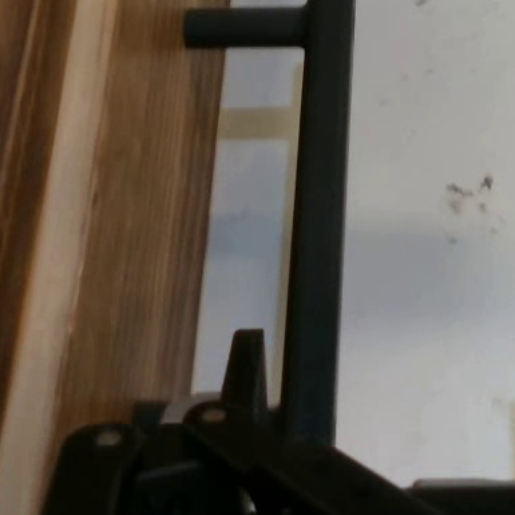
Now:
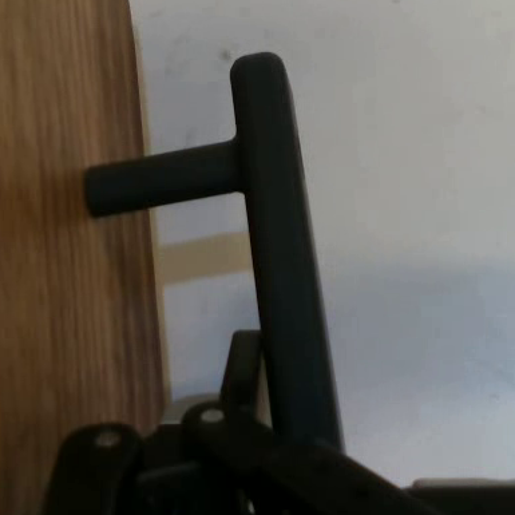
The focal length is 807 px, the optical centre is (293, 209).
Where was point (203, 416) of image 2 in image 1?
on the gripper
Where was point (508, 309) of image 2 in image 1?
out of view
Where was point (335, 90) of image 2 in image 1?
out of view
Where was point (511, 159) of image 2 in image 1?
out of view
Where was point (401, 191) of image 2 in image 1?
out of view
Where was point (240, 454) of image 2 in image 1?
on the gripper
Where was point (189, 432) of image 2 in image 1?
on the gripper
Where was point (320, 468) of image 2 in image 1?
on the gripper
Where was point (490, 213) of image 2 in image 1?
out of view
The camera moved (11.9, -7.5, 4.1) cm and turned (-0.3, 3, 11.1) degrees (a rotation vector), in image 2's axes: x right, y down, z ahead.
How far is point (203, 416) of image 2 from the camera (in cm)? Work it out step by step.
Same point in image 1: it moves with the camera, so can't triangulate
Estimated depth ≈ 13.0 cm
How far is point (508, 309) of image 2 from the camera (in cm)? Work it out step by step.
Same point in image 1: out of view, so can't triangulate
Estimated depth ≈ 24.4 cm
